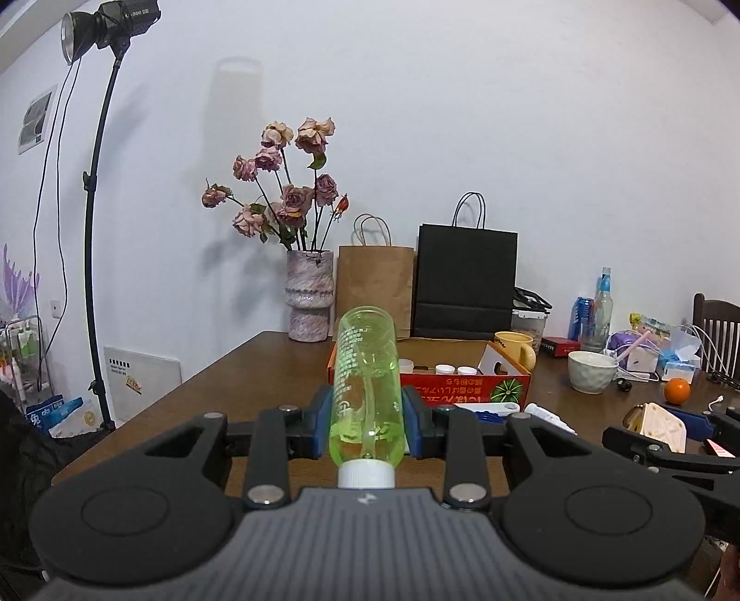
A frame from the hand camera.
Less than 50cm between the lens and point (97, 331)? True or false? False.
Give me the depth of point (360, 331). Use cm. 16.8cm.
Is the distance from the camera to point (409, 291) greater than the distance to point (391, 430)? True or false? True.
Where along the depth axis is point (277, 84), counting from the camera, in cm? 88.8cm.
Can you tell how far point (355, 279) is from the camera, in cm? 91.6cm.
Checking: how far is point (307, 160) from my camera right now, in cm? 92.0cm.
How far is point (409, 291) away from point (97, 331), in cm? 123.3cm.
